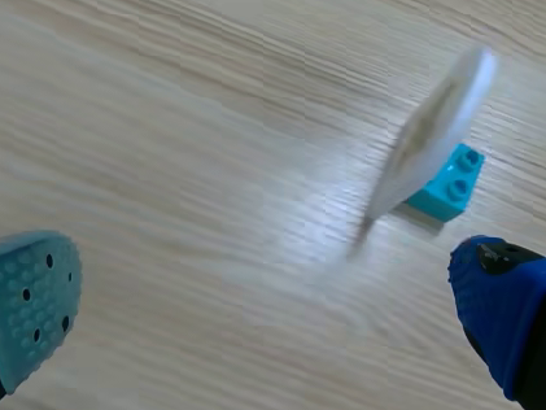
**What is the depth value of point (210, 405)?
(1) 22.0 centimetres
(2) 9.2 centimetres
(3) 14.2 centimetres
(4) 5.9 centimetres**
1

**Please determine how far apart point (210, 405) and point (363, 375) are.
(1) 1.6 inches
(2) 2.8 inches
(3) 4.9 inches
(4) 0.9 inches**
2

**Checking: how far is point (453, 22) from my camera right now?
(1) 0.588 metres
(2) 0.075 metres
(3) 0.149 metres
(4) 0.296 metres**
4

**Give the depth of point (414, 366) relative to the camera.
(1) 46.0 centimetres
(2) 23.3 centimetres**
2

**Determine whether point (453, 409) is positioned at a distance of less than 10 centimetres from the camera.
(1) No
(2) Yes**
1

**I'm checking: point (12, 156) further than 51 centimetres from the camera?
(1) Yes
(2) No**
2

